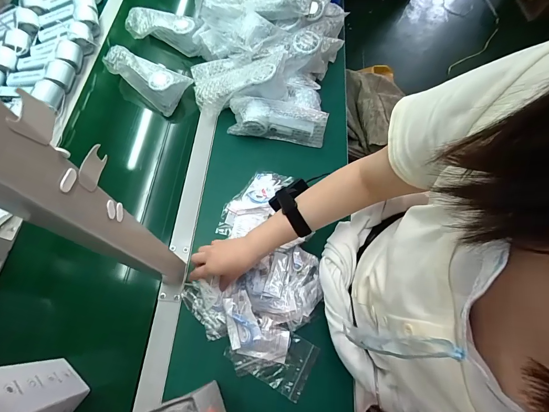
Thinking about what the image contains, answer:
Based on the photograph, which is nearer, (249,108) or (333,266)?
(333,266)

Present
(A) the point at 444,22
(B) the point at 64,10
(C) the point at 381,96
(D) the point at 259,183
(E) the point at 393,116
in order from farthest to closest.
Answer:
(A) the point at 444,22 → (C) the point at 381,96 → (B) the point at 64,10 → (D) the point at 259,183 → (E) the point at 393,116

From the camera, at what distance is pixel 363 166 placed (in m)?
0.413

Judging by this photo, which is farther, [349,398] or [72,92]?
[72,92]

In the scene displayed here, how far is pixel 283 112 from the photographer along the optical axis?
597 millimetres

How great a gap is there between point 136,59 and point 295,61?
36.8 centimetres

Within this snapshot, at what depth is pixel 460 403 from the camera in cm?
23.4

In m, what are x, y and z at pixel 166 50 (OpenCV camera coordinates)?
(-0.297, -0.425, 0.760)

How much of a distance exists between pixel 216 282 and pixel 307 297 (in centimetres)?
15.6

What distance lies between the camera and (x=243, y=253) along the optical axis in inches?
18.32

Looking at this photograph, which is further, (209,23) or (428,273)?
(209,23)

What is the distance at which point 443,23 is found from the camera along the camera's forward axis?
1.807 meters

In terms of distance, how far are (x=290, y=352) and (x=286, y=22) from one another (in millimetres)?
643

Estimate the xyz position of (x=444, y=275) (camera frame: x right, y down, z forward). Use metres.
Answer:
(0.130, 0.053, 0.249)

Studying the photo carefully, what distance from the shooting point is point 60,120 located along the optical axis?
24.15 inches

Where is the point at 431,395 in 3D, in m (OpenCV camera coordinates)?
(0.121, 0.147, 0.257)

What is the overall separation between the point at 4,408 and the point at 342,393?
1.514 ft

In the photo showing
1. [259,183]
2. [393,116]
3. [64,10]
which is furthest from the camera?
[64,10]

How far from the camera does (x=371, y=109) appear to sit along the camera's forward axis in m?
1.012

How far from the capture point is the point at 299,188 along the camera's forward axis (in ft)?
1.600

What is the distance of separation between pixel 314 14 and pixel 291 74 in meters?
0.146

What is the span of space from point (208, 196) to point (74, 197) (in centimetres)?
55.8

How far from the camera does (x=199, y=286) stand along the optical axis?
524 mm
